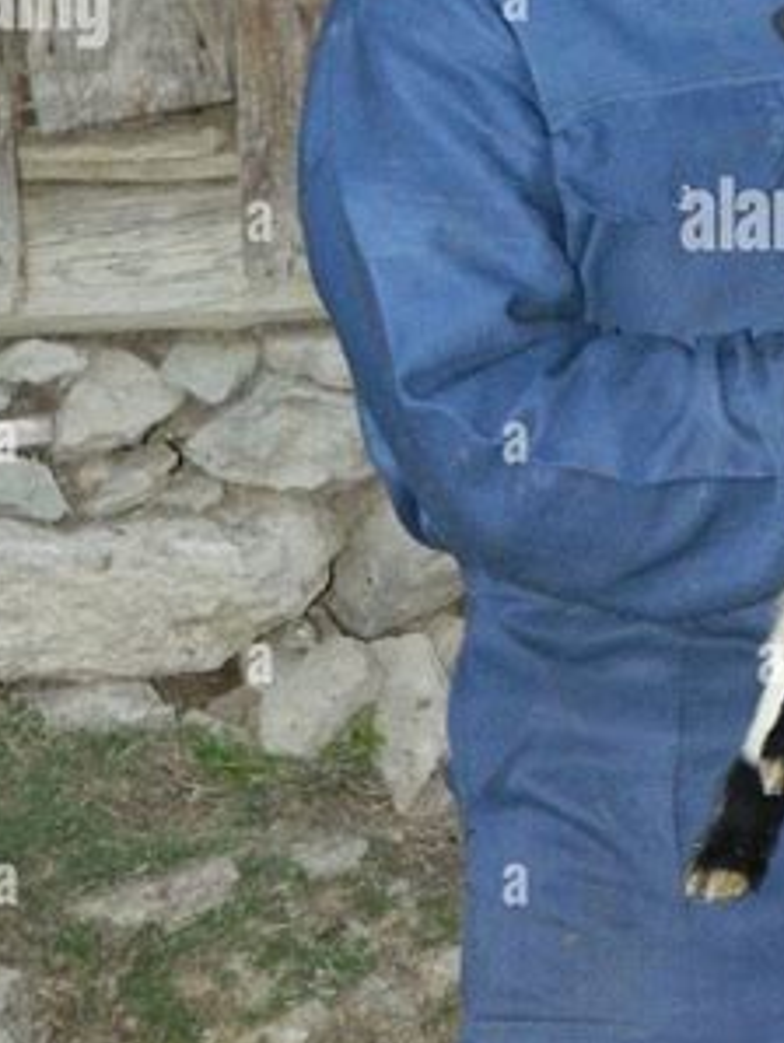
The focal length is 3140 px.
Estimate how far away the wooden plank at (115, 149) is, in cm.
558.2
